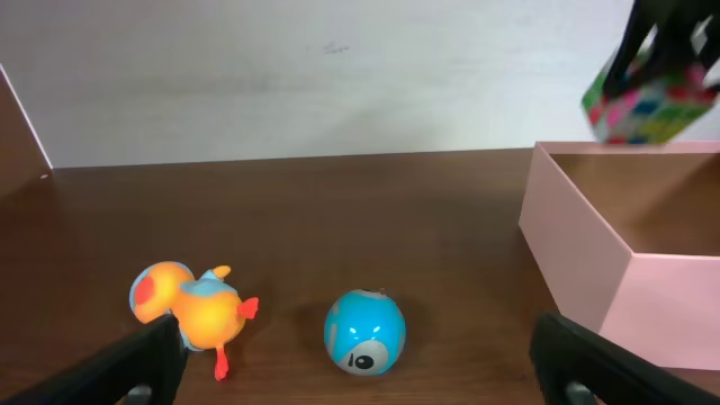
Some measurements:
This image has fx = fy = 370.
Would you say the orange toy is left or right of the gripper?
left

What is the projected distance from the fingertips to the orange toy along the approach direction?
approximately 141 mm

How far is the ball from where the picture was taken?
approximately 244 mm

